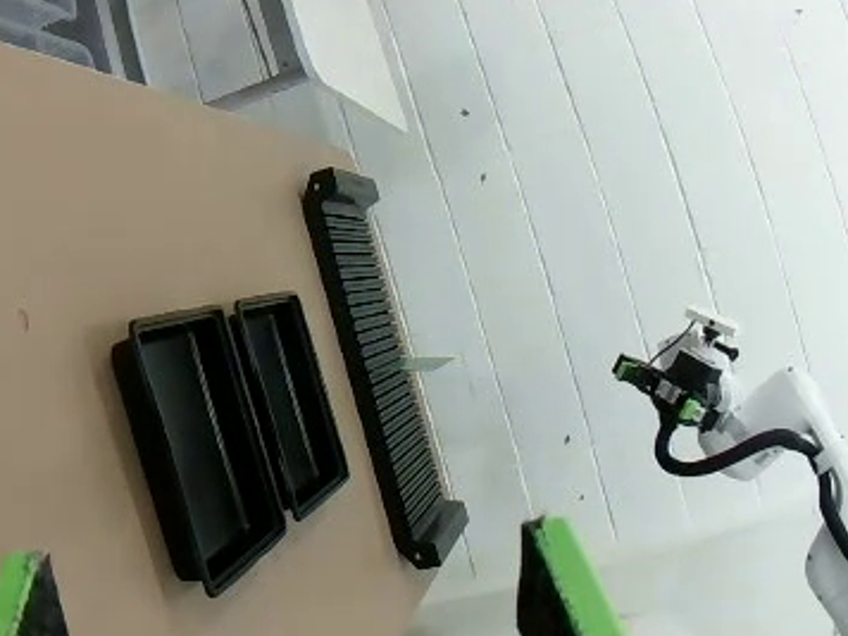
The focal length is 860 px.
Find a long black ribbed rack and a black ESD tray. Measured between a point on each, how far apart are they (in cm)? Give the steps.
Long black ribbed rack: pixel (425, 520), depth ≈ 100.8 cm
Black ESD tray: pixel (177, 365), depth ≈ 63.6 cm
Gap across the image ≈ 32.5 cm
Depth gap = 100.8 − 63.6 = 37.2 cm
Straight-line distance = √(gap across the image² + depth gap²) = √(32.5² + 37.2²) = 49.4 cm
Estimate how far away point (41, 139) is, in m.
0.55
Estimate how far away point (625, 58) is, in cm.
192.2
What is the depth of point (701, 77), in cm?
185.3
